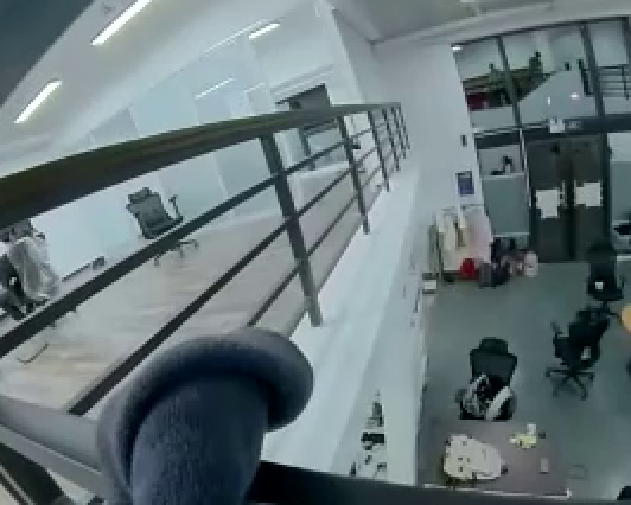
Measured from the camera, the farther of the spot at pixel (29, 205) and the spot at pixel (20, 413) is the spot at pixel (29, 205).
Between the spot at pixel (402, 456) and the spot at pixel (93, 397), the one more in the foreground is the spot at pixel (93, 397).
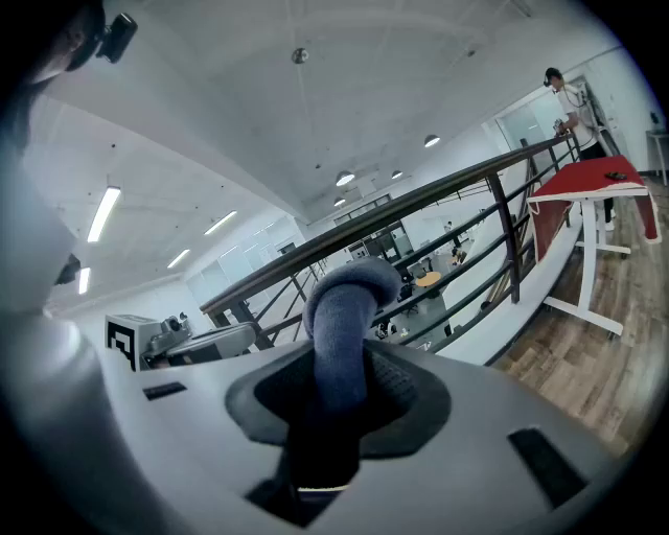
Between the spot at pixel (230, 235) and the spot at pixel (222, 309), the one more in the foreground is the spot at pixel (222, 309).
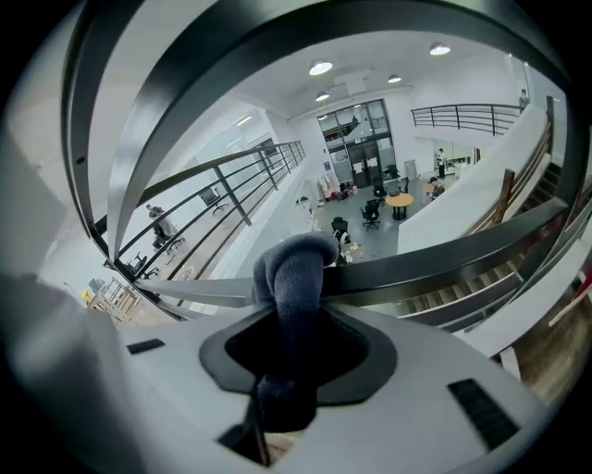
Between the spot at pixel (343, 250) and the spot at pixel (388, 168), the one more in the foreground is the spot at pixel (343, 250).
